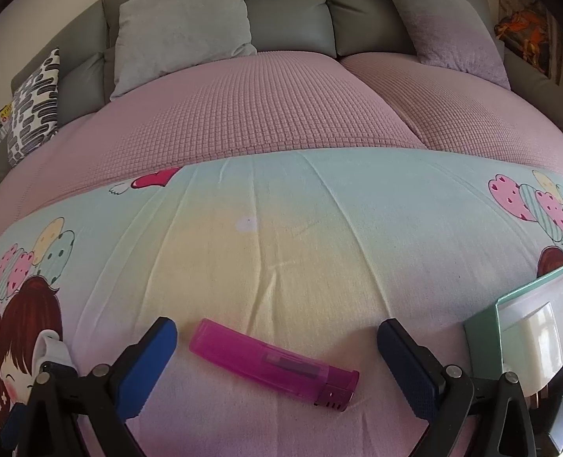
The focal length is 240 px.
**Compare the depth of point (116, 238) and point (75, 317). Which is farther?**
Point (116, 238).

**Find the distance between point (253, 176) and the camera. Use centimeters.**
17.9 centimetres.

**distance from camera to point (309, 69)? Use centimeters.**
37.6 centimetres.

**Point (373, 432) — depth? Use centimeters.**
7.3 centimetres.

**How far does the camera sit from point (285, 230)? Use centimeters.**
14.3 centimetres.

